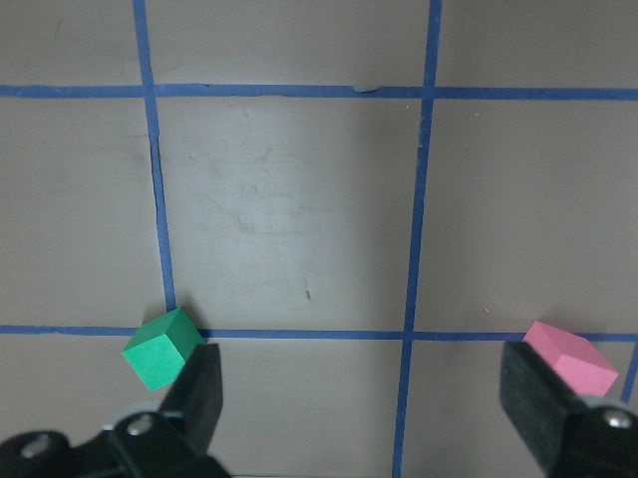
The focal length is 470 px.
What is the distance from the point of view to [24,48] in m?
0.394

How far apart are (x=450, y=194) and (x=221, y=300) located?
0.809 ft

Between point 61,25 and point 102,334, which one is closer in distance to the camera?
point 61,25

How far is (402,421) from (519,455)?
14.5 centimetres

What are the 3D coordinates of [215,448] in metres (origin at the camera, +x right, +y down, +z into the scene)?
(-0.128, 0.243, 0.536)

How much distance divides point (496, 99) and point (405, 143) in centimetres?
8.6

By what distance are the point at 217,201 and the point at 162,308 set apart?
13.0cm

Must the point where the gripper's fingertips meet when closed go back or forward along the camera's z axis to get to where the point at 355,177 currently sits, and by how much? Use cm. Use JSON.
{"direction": "forward", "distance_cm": 26.9}

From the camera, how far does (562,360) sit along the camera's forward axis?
1.372 feet

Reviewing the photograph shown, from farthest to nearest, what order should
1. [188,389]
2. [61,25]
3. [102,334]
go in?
[102,334] > [61,25] > [188,389]

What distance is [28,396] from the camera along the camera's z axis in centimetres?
51.4

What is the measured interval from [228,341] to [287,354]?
0.206 feet

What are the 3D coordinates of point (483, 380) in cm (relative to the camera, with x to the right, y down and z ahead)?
(16.8, 15.4, 50.0)

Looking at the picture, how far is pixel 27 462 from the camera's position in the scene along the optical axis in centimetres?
8.7

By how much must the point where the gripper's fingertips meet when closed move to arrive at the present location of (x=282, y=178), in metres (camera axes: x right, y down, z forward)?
(-0.052, -0.093, 0.270)

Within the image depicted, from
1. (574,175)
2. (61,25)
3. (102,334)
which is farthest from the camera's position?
(102,334)

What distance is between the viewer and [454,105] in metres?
0.406

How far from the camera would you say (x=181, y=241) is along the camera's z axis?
45.1 cm

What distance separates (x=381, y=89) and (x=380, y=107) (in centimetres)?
1.5

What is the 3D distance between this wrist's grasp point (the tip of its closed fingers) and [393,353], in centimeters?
34.6

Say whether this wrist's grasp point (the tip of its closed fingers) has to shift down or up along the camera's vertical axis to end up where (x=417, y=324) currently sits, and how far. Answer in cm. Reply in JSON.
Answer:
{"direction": "down", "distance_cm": 5.0}

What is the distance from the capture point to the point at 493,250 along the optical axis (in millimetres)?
450

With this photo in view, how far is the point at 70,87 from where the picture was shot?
1.326 feet

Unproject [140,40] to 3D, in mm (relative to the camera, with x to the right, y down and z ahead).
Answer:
(-157, -166, 391)

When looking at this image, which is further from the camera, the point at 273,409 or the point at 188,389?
the point at 273,409

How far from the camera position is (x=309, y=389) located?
0.507 m
